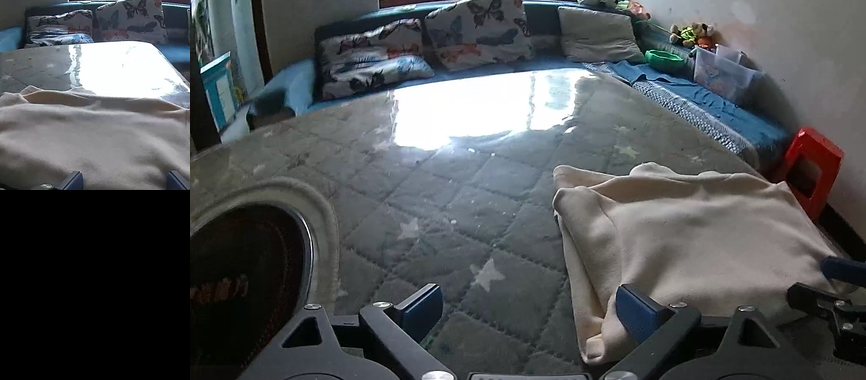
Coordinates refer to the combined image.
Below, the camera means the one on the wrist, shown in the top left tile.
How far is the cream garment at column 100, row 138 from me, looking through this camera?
20.1 cm or so.
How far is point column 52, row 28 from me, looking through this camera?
185.2 cm or so.
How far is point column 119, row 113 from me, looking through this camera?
23.9 cm or so.
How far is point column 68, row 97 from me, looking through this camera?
27.1 cm or so.
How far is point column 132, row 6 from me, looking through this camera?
183.4 cm or so.
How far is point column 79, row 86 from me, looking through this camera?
35.9 cm or so.
